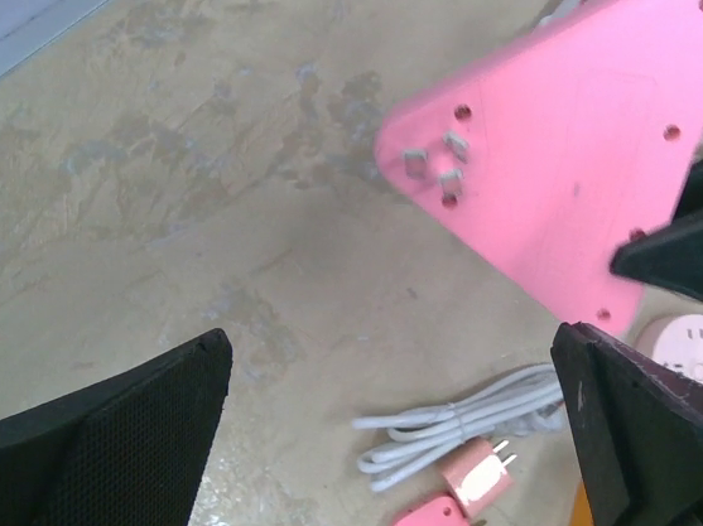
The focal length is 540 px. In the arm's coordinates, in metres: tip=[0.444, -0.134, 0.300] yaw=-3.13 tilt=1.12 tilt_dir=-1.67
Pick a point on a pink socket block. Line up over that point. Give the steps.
Pink socket block: pixel (539, 150)
Going straight down, the gripper lands at: (331, 368)
Error right in the image ~ 0.055 m
Error up in the image ~ 0.070 m
Image right, in the arm's axes = (cos(yaw), sin(yaw)) = (cos(-3.13), sin(-3.13)) = (-1.000, -0.012)
Image up, in the arm's axes = (-sin(yaw), cos(yaw)) = (0.012, -1.000)
Move = error right * image right + error up * image up = 0.055 * (-1.000, -0.012) + 0.070 * (0.012, -1.000) = (-0.054, -0.071) m
Goal = tip + move = (0.444, -0.134) + (-0.054, -0.071) = (0.390, -0.205) m
Distance to move = sqrt((-0.054)**2 + (-0.071)**2) = 0.089 m
Lined up already (within 0.02 m)? 0.089 >= 0.02, so no
